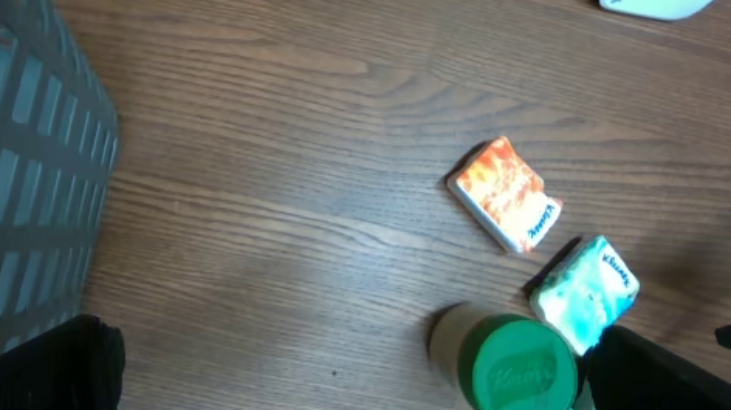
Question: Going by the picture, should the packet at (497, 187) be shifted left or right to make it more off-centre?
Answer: Right

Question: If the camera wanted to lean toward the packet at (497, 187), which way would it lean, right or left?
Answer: Right

